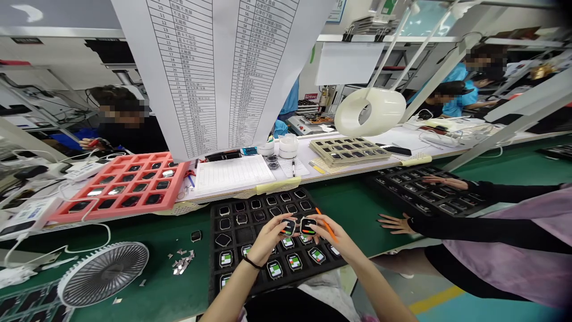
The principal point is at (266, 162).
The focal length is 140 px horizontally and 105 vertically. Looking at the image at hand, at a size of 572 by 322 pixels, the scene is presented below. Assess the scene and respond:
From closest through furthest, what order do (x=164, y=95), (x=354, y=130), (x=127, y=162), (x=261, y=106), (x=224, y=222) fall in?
(x=164, y=95), (x=261, y=106), (x=354, y=130), (x=224, y=222), (x=127, y=162)

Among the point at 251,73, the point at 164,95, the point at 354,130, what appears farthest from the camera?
the point at 354,130

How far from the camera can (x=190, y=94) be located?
189mm

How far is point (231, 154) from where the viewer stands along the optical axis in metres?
0.668

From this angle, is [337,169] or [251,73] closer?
[251,73]

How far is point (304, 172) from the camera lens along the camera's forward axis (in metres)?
0.605

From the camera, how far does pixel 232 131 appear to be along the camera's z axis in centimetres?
28.9

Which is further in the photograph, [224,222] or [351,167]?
[351,167]

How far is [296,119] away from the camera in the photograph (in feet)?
4.568

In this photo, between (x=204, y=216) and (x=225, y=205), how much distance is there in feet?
0.455

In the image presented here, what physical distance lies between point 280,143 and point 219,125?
420 millimetres

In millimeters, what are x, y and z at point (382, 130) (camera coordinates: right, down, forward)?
(232, -85, 286)

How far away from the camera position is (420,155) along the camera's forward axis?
0.723m

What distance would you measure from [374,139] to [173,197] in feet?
3.417

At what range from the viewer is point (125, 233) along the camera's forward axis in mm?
668

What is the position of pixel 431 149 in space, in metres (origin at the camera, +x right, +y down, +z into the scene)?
(0.881, -0.089, 0.762)

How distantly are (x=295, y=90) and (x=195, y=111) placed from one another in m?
1.967

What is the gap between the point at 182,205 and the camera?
1.671 ft

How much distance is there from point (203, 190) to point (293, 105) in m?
1.934

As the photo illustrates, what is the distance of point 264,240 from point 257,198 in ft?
1.140

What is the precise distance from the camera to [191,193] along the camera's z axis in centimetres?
51.9

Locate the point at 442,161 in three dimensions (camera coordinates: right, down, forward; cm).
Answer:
(113.0, -0.3, 91.6)

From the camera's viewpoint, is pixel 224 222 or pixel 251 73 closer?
pixel 251 73
